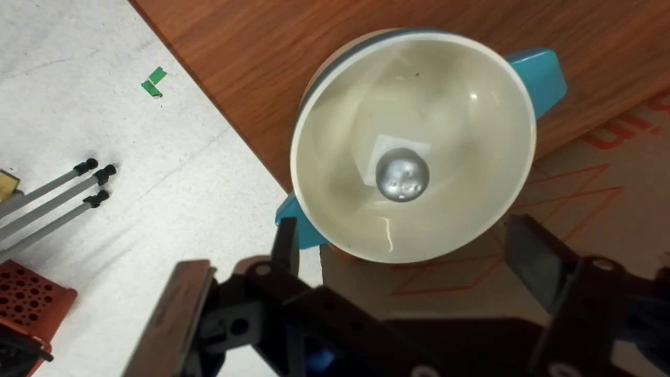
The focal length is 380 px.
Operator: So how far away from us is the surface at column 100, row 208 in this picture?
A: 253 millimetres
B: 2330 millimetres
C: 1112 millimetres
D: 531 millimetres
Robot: C
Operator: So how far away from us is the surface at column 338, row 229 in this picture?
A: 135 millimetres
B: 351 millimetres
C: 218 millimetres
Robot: C
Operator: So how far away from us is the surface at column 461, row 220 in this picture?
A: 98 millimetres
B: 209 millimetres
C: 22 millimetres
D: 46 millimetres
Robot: B
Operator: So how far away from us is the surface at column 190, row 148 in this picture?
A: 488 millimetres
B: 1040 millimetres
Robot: B
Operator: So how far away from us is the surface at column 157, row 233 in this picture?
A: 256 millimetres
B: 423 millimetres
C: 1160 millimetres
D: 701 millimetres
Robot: C
